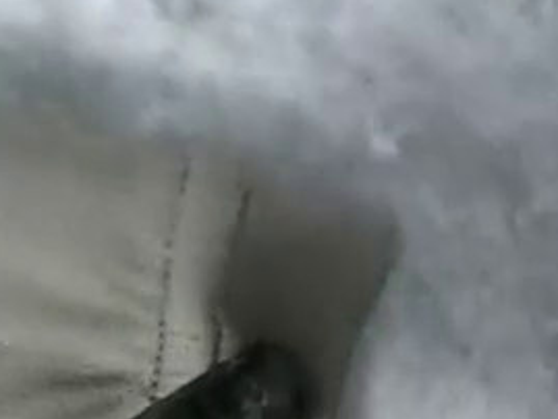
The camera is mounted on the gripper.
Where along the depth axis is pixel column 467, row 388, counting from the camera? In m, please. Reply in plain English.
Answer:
From the lens, pixel column 467, row 388 is about 0.128 m away.
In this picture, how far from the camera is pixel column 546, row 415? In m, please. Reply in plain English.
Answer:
The photo places pixel column 546, row 415 at a depth of 0.129 m.
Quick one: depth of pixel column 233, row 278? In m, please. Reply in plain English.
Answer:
The camera depth at pixel column 233, row 278 is 0.121 m.
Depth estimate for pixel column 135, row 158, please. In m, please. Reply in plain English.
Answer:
Looking through the camera, pixel column 135, row 158 is about 0.117 m away.
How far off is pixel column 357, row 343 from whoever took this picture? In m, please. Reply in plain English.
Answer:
Pixel column 357, row 343 sits 0.126 m from the camera.
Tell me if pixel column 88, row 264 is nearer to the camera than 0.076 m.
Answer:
no
